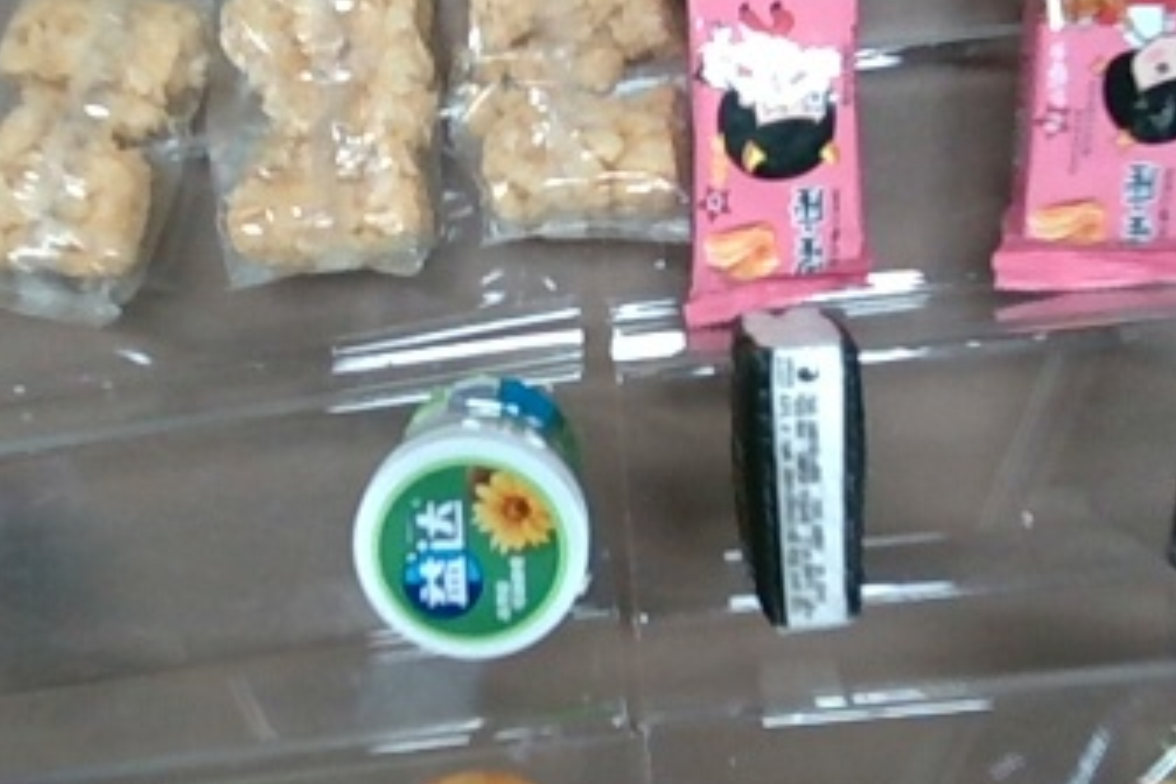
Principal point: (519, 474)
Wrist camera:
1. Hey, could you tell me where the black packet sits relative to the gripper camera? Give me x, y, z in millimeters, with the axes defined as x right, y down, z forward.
[70, -2, 339]
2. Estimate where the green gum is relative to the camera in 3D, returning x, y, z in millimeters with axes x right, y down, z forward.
[-11, 12, 316]
